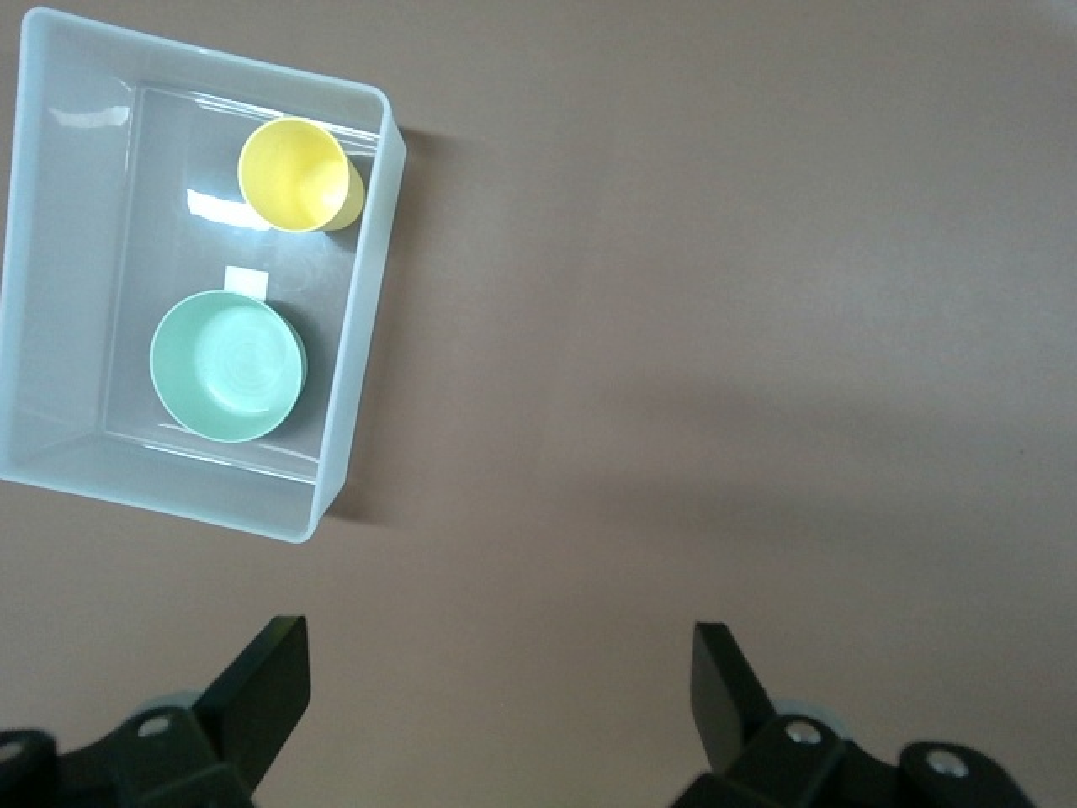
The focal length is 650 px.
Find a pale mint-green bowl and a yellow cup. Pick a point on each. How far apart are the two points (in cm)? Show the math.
Pale mint-green bowl: at (226, 354), depth: about 55.1 cm
Yellow cup: at (300, 180), depth: about 51.6 cm
Offset across the image: about 15.5 cm
Depth offset = 55.1 - 51.6 = 3.5 cm
Distance = sqrt(offset across the image^2 + depth offset^2) = sqrt(15.5^2 + 3.5^2) = 15.9 cm
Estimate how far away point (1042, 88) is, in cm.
51.7
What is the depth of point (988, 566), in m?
0.581
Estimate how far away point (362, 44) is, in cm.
51.4
